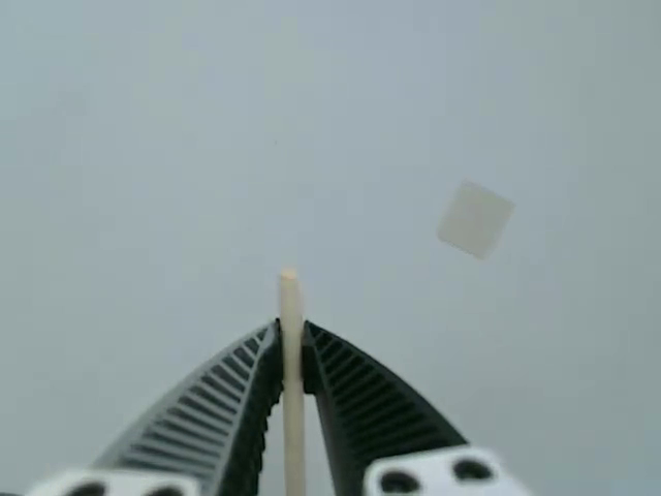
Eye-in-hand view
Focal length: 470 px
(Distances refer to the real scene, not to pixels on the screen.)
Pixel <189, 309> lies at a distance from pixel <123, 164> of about 136 mm.
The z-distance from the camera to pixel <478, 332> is 475 mm.
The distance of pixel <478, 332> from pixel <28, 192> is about 424 mm.
